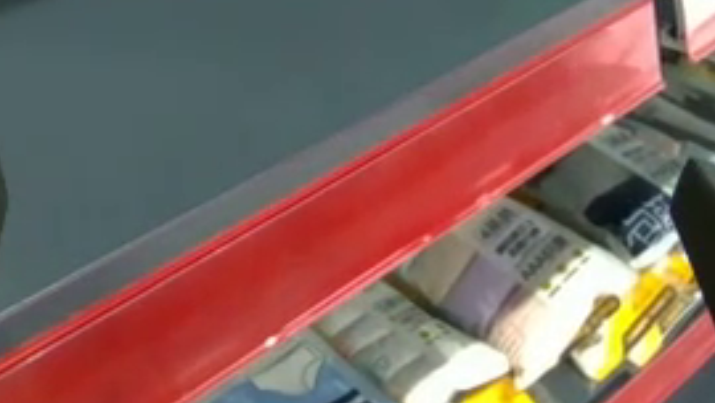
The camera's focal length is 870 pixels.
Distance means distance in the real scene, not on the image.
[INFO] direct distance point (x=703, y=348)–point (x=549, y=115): 54.0 cm
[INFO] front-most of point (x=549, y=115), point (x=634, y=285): Point (x=549, y=115)
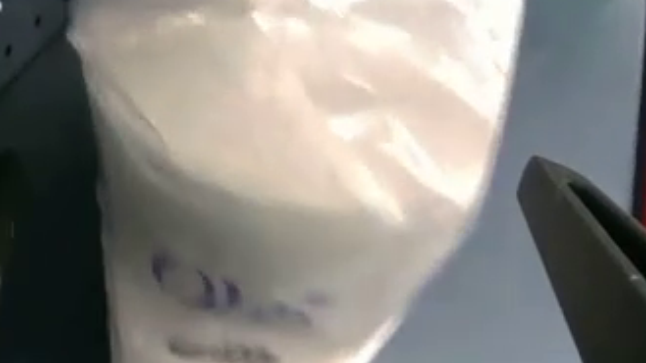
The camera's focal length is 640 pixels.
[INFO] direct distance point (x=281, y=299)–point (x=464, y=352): 14.8 cm
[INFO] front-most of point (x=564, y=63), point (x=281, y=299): Point (x=281, y=299)
